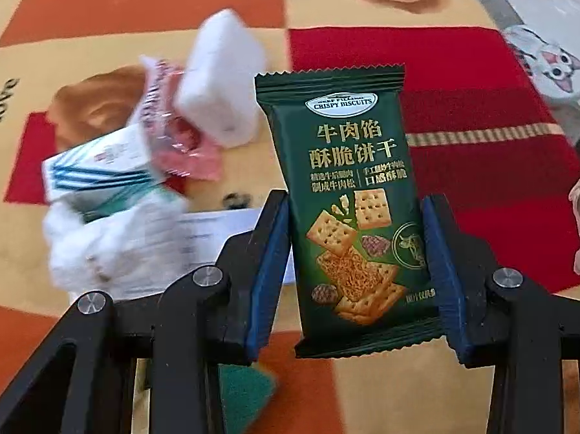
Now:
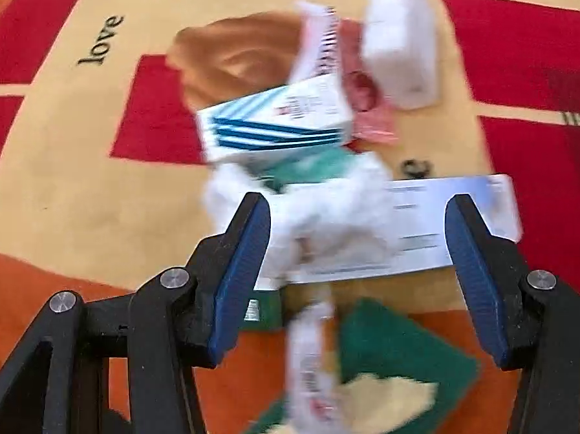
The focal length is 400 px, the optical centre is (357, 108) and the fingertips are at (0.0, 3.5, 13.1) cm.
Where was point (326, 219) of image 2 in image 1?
[102, 245]
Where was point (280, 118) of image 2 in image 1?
[97, 163]
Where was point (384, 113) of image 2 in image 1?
[210, 152]
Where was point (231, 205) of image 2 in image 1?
[53, 235]
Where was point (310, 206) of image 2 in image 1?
[93, 235]
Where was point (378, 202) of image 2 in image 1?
[145, 232]
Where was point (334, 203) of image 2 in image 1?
[108, 232]
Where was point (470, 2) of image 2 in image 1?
[318, 34]
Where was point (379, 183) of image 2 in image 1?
[153, 215]
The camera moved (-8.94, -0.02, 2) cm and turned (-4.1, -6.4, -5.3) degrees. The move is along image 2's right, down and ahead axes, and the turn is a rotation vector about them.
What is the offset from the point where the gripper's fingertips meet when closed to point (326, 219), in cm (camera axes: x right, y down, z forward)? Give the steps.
In image 1: (102, 245)
Lens distortion: too large to triangulate
Depth ≈ 14.2 cm
Right of the camera = (x - centre x) · depth / focal length = (326 - 357) · 14.2 / 400 = -1.1 cm
Down from the camera = (y - centre y) · depth / focal length = (219 - 108) · 14.2 / 400 = 3.9 cm
From the fingertips = (right, down, depth) - fingertips = (-1.1, 3.9, 14.2) - (0.0, 3.5, 13.1) = (-1.1, 0.4, 1.1) cm
Between the fingers? maybe
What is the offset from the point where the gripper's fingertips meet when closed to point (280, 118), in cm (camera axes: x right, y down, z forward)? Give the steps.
In image 1: (97, 163)
Lens distortion: too large to triangulate
Depth ≈ 18.6 cm
Right of the camera = (x - centre x) · depth / focal length = (280 - 357) · 18.6 / 400 = -3.6 cm
Down from the camera = (y - centre y) · depth / focal length = (118 - 108) · 18.6 / 400 = 0.5 cm
From the fingertips = (right, down, depth) - fingertips = (-3.6, 0.5, 18.6) - (0.0, 3.5, 13.1) = (-3.6, -3.0, 5.5) cm
Between the fingers? no
